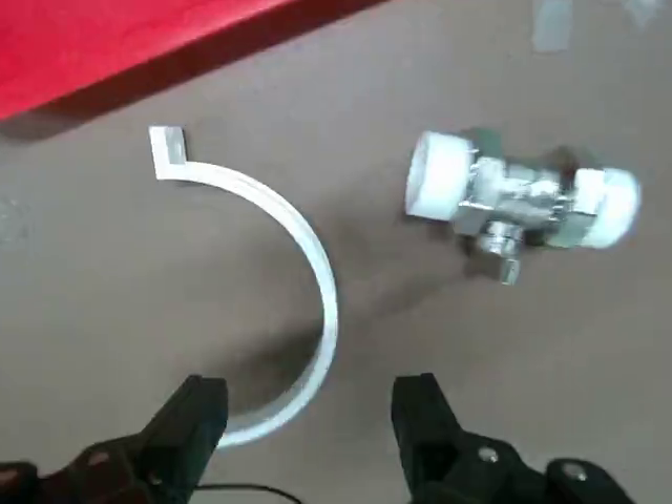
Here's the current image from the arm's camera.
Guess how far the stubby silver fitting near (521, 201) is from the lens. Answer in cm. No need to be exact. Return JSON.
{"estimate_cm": 19}
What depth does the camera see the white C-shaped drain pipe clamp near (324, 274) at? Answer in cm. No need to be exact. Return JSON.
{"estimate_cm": 22}
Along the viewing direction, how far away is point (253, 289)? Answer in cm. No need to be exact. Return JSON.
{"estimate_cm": 24}
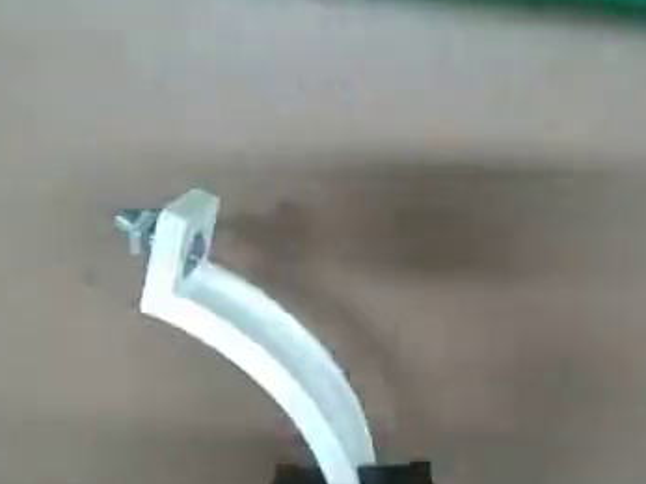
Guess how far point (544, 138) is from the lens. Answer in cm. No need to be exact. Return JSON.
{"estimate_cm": 18}
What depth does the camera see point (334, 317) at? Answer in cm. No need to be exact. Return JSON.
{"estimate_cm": 19}
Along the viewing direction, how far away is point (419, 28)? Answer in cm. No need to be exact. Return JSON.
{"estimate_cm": 17}
